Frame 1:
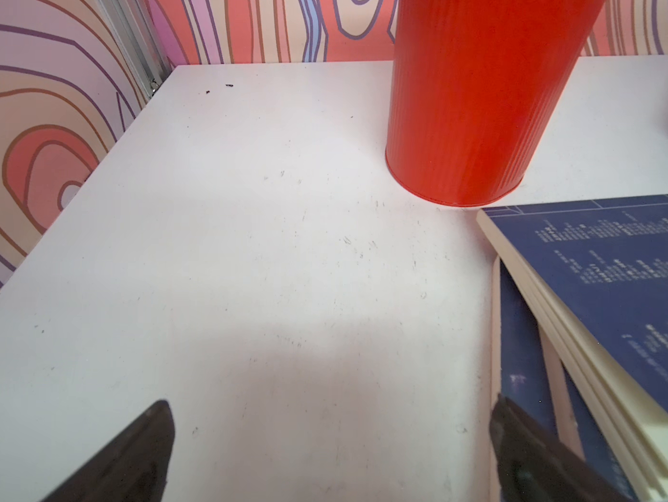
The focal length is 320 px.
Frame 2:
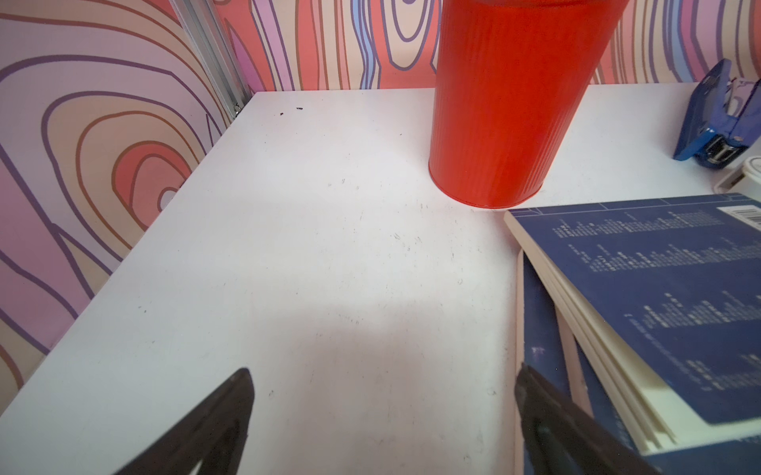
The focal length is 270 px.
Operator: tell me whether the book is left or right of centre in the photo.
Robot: right
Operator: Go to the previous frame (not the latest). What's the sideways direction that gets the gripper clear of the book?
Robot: left
